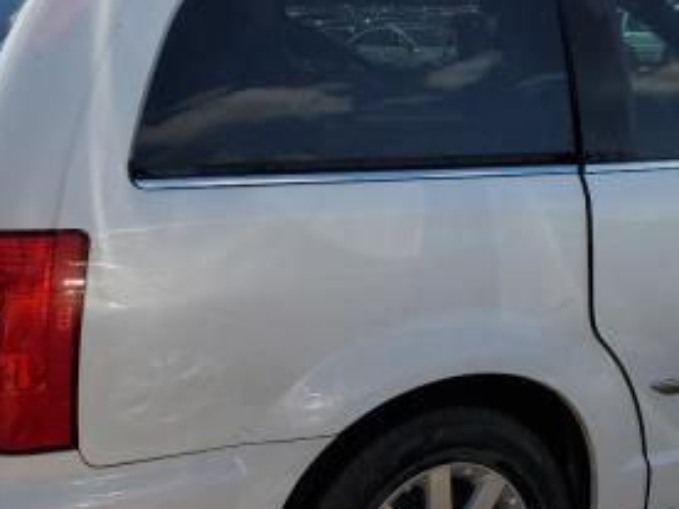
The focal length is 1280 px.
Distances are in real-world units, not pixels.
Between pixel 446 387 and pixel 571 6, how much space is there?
3.09 feet

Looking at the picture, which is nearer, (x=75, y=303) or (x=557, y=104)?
(x=75, y=303)

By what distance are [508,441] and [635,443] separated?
40cm

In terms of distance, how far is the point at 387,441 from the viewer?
2640mm

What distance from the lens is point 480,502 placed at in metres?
2.81

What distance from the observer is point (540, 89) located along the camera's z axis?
287 cm

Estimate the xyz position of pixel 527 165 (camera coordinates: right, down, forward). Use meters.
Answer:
(0.42, -0.20, 2.81)

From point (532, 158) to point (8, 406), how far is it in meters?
1.22

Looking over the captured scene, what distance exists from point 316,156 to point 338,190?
9 cm

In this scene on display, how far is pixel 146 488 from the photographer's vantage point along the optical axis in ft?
7.90

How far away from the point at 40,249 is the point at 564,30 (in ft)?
4.26

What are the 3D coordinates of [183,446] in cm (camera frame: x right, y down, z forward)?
(-29, 36, 243)

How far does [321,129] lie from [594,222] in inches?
26.5

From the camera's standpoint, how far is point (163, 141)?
2.44m

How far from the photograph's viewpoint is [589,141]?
9.51 feet

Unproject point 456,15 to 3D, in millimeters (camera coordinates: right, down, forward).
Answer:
(258, -526, 2812)

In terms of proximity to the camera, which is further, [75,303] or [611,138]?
[611,138]

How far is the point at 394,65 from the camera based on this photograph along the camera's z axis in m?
2.71

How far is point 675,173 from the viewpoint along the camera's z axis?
9.79 feet

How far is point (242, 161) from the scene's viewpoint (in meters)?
2.51

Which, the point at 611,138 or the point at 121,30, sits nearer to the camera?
the point at 121,30
